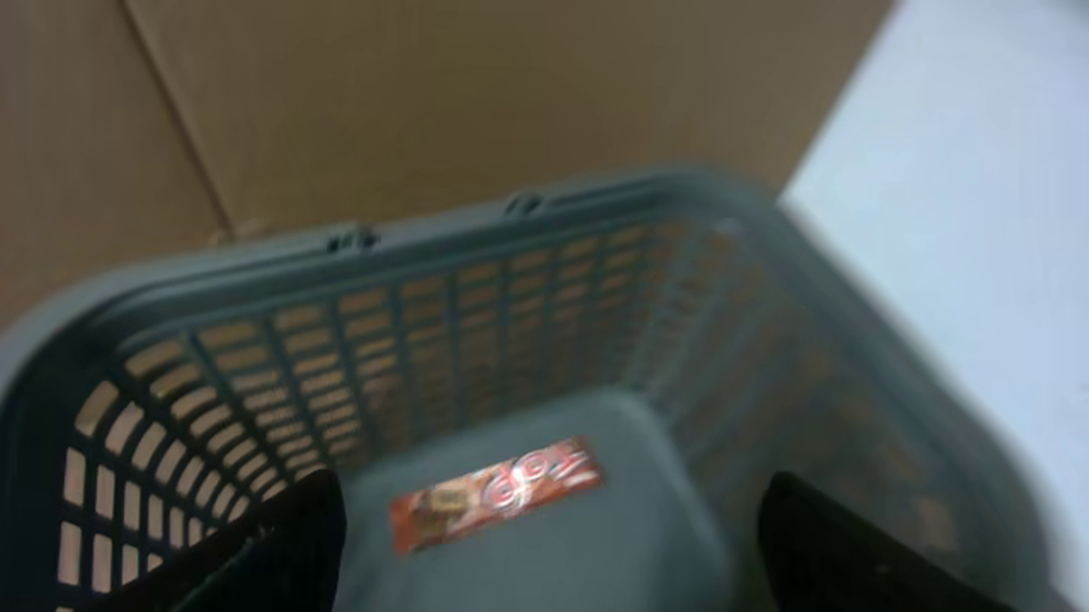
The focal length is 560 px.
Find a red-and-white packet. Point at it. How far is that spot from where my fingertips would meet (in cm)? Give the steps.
Where the fingertips would meet: pixel (542, 502), depth ≈ 9.5 cm
Red-and-white packet: pixel (439, 512), depth ≈ 43.6 cm
Forward = object depth − fingertip depth = 43.6 − 9.5 = 34.1 cm
Right of the fingertips ≈ -8.5 cm
Down from the fingertips ≈ 12.9 cm
Straight-line distance = √(forward² + right² + down²) = √(34.1² + (-8.5)² + 12.9²) = 37.4 cm
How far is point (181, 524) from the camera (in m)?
0.330
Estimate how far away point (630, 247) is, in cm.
39.8
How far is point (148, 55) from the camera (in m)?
0.305
